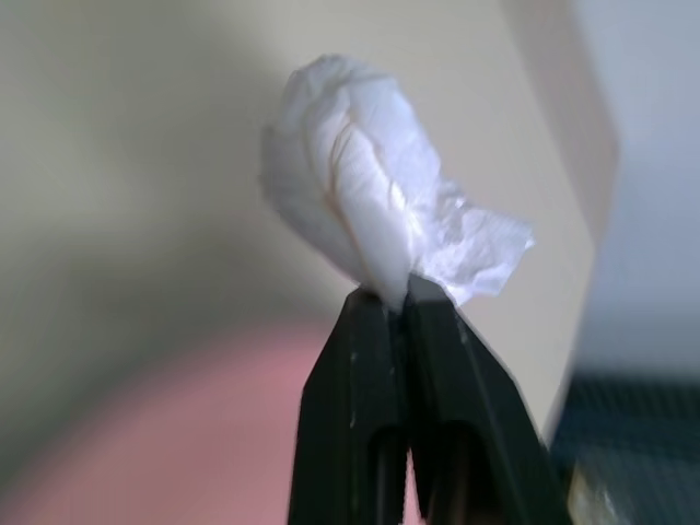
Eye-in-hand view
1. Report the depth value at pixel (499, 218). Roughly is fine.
12 centimetres
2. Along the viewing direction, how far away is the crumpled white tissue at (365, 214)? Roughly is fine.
8 centimetres
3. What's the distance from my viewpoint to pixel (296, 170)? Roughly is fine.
8 centimetres
